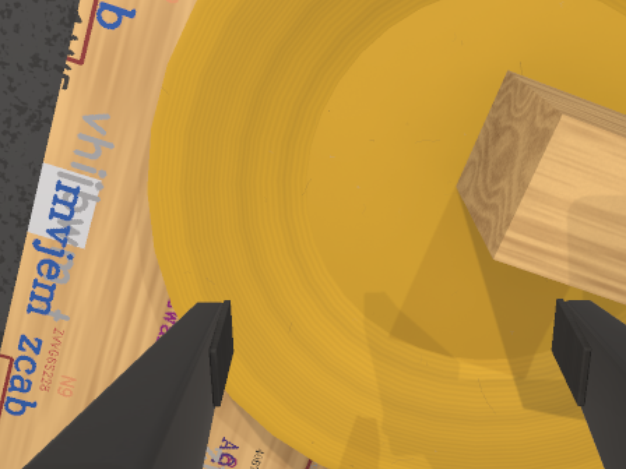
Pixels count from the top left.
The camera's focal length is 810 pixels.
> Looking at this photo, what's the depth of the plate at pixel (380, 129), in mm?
about 265 millimetres
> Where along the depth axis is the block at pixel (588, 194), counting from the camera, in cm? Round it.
about 21 centimetres
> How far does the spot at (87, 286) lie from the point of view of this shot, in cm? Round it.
about 29 centimetres
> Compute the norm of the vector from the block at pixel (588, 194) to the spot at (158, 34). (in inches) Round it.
about 6 inches
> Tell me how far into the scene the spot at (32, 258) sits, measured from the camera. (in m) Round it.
about 0.29 metres
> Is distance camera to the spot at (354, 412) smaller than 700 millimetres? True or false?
true
